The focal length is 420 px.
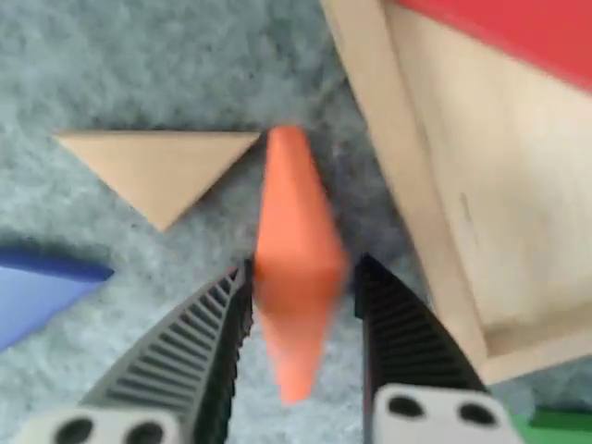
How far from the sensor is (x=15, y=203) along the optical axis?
0.11 metres

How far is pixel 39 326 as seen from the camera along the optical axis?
0.404 ft

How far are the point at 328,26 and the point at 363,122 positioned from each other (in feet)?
0.08

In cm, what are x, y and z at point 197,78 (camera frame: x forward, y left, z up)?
(10.0, 2.3, 3.5)

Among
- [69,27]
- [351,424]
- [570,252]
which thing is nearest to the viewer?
[69,27]

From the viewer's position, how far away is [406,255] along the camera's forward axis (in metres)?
0.12

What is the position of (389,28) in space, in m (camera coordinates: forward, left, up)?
(0.093, -0.021, 0.043)

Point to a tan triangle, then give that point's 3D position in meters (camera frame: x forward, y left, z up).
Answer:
(159,168), at (0.100, 0.032, 0.013)

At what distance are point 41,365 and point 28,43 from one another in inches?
3.88

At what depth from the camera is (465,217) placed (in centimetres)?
11.2

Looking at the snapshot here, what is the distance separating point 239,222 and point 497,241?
71mm

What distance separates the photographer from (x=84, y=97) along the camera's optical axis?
103 millimetres

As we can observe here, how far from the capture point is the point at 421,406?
0.07 m

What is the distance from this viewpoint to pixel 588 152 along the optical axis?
10.5 cm

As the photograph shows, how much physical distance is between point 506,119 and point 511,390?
0.302 ft

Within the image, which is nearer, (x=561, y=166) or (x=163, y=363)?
(x=163, y=363)

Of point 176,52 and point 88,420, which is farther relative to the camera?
point 176,52

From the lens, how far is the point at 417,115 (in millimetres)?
100
